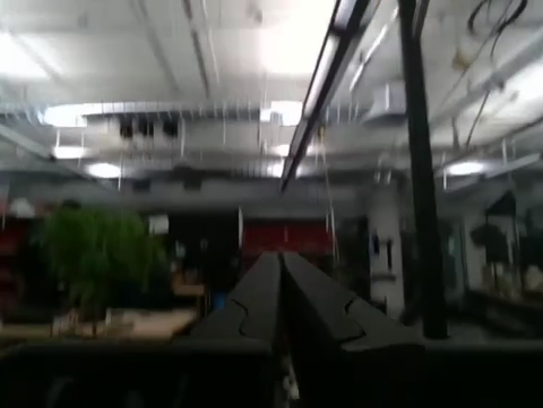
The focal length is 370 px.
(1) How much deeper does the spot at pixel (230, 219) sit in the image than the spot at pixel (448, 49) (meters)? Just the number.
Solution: 1.84
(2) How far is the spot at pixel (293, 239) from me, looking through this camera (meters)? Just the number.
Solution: 4.60
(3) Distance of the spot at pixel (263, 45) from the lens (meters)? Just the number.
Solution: 3.18
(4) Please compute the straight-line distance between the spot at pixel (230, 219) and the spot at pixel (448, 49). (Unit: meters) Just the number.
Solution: 3.01
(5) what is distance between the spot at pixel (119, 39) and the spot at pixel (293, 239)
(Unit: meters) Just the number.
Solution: 2.88
